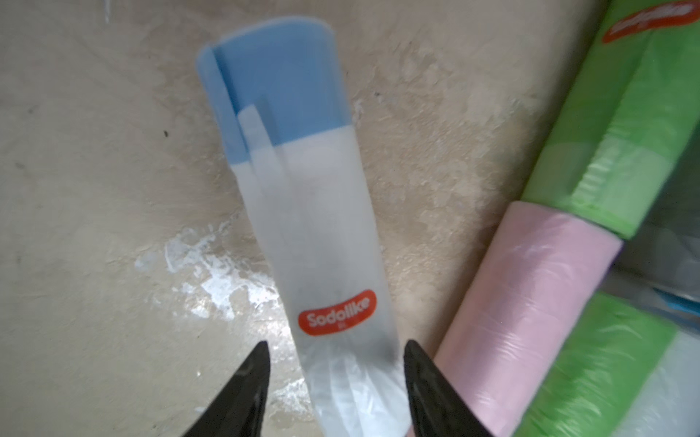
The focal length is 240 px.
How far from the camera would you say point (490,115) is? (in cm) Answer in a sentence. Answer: The range from the camera to point (490,115) is 12.1 centimetres.
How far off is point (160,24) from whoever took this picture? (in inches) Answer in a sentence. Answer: The z-distance from the camera to point (160,24) is 3.8 inches.
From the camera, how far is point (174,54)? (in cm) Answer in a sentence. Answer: From the lens, point (174,54) is about 9.9 centimetres away.
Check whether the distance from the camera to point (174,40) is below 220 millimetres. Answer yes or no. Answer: Yes
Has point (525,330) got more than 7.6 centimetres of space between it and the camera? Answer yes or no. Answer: Yes
